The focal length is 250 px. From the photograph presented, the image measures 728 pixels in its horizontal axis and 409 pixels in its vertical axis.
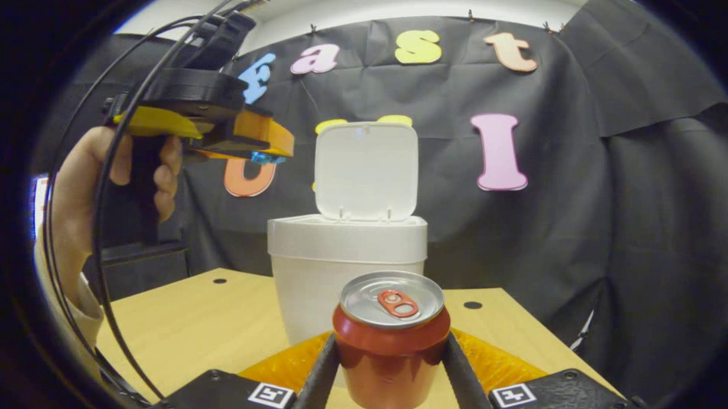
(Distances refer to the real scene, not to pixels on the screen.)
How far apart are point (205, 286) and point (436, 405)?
0.83 meters

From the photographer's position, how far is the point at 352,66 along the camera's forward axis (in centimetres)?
88.6

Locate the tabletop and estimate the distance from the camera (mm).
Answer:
(208, 324), 448 mm

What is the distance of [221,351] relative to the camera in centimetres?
34.5

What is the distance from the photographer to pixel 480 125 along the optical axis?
707mm

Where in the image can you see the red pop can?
[391,351]

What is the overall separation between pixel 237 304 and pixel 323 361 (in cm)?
66.0

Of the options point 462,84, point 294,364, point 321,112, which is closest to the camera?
point 294,364

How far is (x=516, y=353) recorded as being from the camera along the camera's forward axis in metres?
0.32

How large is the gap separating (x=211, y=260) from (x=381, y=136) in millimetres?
1002

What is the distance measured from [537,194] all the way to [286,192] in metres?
0.88

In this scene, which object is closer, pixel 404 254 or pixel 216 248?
pixel 404 254

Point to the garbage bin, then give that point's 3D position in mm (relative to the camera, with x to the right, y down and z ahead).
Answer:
(346,266), at (-20, 79, 265)

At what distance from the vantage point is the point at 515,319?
1.541ft

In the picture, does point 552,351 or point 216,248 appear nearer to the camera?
point 552,351

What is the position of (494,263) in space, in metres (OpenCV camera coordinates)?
(0.428, 0.218, 0.697)

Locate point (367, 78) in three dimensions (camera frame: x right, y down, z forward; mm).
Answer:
(-3, -582, 866)

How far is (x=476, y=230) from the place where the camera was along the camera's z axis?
0.71 m

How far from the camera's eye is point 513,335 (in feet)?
1.28

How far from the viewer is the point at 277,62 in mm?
982
